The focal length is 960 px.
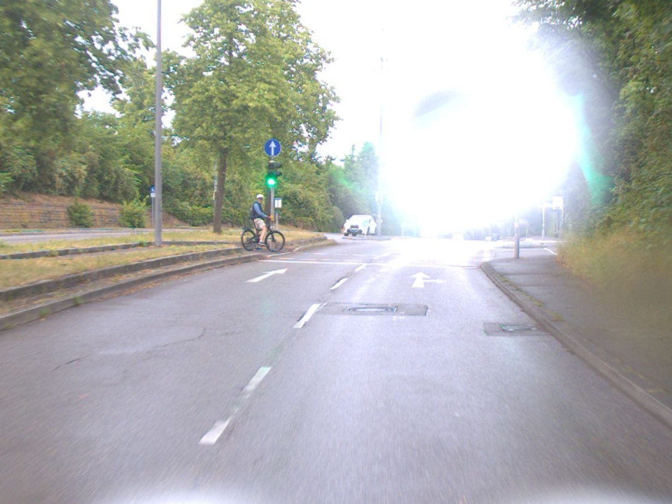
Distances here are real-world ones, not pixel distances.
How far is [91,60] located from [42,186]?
40183mm

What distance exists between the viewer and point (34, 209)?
167ft

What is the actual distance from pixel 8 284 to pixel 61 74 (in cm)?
329

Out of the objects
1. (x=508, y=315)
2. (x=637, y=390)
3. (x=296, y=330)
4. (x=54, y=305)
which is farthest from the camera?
(x=508, y=315)

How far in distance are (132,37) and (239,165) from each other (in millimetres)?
27901

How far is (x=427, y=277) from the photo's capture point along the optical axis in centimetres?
2213

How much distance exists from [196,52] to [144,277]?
64.3 ft

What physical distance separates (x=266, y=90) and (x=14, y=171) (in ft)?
66.7

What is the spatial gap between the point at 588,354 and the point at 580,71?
13654 millimetres

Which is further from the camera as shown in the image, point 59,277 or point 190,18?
point 190,18

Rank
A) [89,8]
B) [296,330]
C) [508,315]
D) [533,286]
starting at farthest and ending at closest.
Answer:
[533,286] > [89,8] > [508,315] > [296,330]

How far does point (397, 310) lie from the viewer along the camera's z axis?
14325mm

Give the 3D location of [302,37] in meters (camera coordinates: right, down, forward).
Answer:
(-1.53, -9.27, 43.59)

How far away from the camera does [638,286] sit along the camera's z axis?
1412 centimetres

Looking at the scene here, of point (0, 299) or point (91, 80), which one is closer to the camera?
point (0, 299)

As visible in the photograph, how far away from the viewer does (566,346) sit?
10796mm

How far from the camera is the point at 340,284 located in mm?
19817

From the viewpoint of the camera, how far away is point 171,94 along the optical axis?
118 feet

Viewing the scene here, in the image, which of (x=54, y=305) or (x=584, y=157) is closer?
(x=54, y=305)

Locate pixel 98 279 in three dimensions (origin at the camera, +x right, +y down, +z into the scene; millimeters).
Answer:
(-3957, 421, 16297)

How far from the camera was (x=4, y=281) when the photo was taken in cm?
1418

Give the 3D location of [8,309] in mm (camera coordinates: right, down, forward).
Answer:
(-3938, 655, 11831)

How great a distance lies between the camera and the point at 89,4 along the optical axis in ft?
46.9
